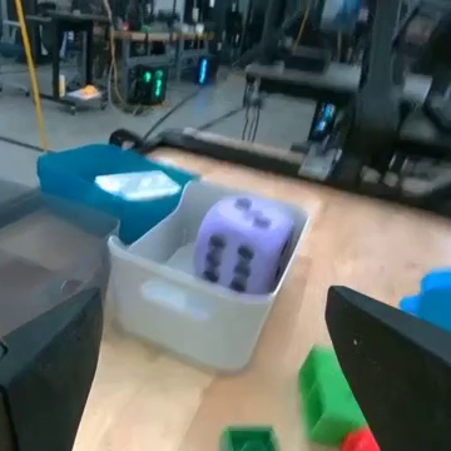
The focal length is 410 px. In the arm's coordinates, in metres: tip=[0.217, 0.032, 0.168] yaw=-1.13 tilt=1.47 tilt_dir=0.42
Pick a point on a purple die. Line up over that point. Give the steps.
Purple die: at (248, 226)
Where the gripper would land: below the picture
Gap right in the picture ≈ 0.072 m
Gap up in the picture ≈ 0.246 m
Picture right, in the arm's axes = (cos(yaw), sin(yaw)) = (cos(-1.13), sin(-1.13)) = (0.427, -0.904)
Picture up, in the arm's axes = (-sin(yaw), cos(yaw)) = (0.904, 0.427)
Move = gap right × picture right + gap up × picture up = 0.072 × (0.427, -0.904) + 0.246 × (0.904, 0.427) = (0.253, 0.040) m
Goal = tip + move = (0.217, 0.032) + (0.253, 0.040) = (0.470, 0.072) m
Length of the move = √(0.253² + 0.040²) = 0.256 m
Lined up before moving (within 0.02 m)? 0.256 ≥ 0.02, so no
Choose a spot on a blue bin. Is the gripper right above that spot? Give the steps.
Blue bin: at (78, 187)
Where the gripper would land: below the picture
Gap right in the picture ≈ -0.105 m
Gap up in the picture ≈ 0.356 m
Picture right, in the arm's axes = (cos(yaw), sin(yaw)) = (cos(-1.13), sin(-1.13)) = (0.427, -0.904)
Picture up, in the arm's axes = (-sin(yaw), cos(yaw)) = (0.904, 0.427)
Move = gap right × picture right + gap up × picture up = -0.105 × (0.427, -0.904) + 0.356 × (0.904, 0.427) = (0.277, 0.247) m
Goal = tip + move = (0.217, 0.032) + (0.277, 0.247) = (0.494, 0.279) m
Length of the move = √(0.277² + 0.247²) = 0.371 m
Lined up (within 0.02 m)? 0.371 ≥ 0.02, so no
